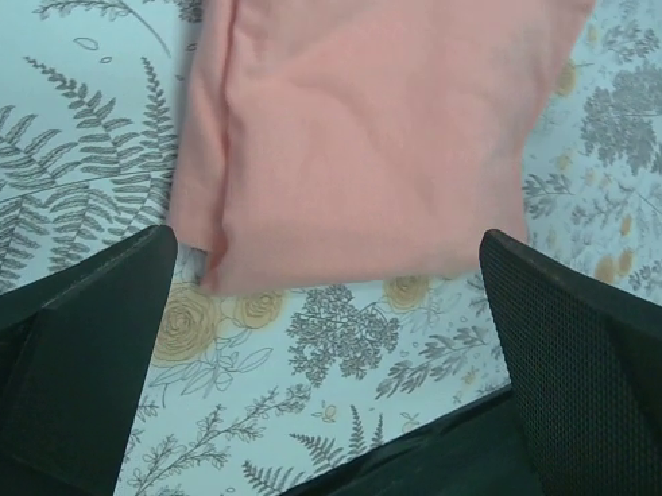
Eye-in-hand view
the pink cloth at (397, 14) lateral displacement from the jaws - Right 3.5 cm
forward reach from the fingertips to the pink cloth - 14.7 cm
